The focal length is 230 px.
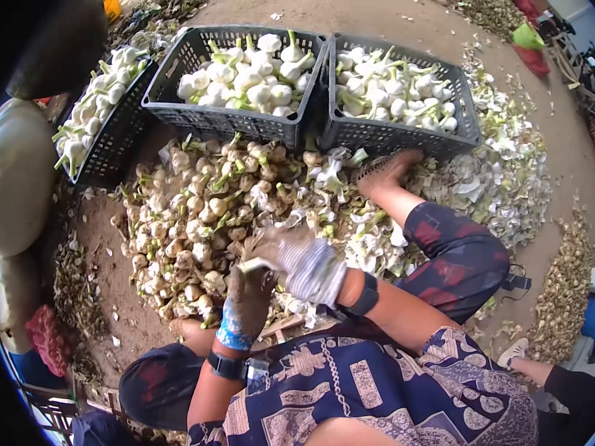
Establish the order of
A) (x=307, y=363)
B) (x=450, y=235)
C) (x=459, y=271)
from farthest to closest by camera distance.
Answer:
(x=450, y=235) → (x=459, y=271) → (x=307, y=363)

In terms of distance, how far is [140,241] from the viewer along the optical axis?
22.39 inches

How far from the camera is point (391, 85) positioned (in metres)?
0.46

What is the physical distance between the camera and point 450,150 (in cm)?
54.9

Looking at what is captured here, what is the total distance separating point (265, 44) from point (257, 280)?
0.56 m

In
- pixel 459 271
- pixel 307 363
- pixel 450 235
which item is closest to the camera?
pixel 307 363

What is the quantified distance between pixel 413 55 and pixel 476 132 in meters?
0.29

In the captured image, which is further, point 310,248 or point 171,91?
point 171,91

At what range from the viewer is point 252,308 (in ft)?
1.03

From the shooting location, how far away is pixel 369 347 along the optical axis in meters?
0.27

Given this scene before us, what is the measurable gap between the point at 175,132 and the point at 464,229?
0.84 meters

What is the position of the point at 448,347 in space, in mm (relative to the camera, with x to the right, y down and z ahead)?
(196, 168, 221)

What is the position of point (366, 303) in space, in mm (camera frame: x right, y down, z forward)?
(93, 111, 289)

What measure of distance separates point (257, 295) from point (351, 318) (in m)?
0.14

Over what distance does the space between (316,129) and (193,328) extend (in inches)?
28.24

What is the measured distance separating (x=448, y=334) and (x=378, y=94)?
0.51m

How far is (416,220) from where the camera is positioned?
468 millimetres

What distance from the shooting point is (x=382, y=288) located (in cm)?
30.3

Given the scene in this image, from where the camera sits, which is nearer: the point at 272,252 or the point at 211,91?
the point at 272,252

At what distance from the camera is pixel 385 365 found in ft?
0.76

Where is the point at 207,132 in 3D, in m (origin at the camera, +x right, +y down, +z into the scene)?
(-0.280, -0.274, 0.623)

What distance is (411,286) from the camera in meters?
0.39

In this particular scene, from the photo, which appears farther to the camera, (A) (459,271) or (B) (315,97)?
(B) (315,97)
